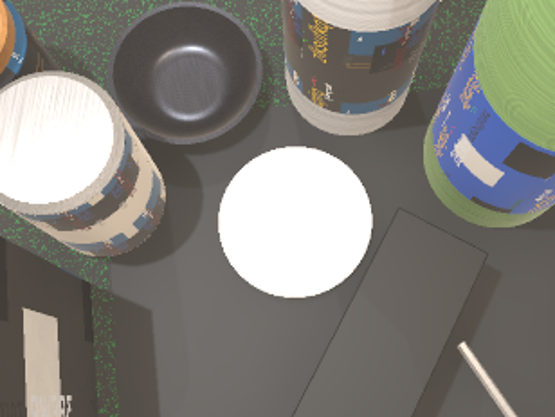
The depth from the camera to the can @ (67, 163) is 370 millimeters.
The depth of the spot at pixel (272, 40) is 511 millimeters.
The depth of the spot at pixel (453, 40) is 507 millimeters.
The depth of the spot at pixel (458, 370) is 464 millimeters.
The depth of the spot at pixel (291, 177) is 487 millimeters.
